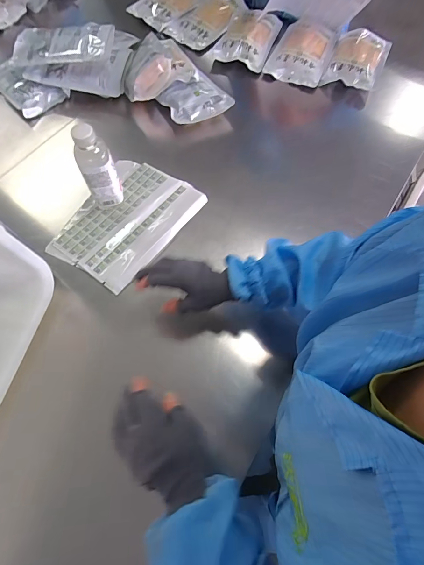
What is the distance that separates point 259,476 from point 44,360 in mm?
443

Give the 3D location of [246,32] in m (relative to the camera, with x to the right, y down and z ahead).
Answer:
(0.105, -0.755, 0.926)

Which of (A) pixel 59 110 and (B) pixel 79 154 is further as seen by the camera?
(A) pixel 59 110

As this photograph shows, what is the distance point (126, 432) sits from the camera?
1.168ft

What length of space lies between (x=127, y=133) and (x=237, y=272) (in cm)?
65.4

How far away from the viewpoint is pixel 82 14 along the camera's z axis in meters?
1.127

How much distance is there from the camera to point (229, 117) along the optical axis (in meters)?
0.827

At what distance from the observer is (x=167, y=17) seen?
3.255ft

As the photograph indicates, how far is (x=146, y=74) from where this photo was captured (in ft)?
2.563

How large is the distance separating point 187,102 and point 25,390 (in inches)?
29.59

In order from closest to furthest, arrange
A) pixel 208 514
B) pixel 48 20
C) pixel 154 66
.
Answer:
1. pixel 208 514
2. pixel 154 66
3. pixel 48 20

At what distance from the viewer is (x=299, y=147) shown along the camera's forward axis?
1.104m

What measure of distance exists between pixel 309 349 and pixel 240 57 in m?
0.925

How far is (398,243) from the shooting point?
0.278 m

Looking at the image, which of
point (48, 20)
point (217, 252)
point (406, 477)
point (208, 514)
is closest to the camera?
point (406, 477)

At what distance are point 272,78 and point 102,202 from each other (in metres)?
0.636

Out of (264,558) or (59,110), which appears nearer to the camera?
(264,558)

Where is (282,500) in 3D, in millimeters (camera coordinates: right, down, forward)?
(76, 234, 330)

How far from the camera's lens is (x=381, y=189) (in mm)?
724

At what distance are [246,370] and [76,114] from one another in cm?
81.9

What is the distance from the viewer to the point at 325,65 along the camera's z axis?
90.0 centimetres

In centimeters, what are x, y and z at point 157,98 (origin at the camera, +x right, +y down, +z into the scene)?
(-14.5, -48.8, 81.3)

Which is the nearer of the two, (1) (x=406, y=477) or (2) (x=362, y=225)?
(1) (x=406, y=477)
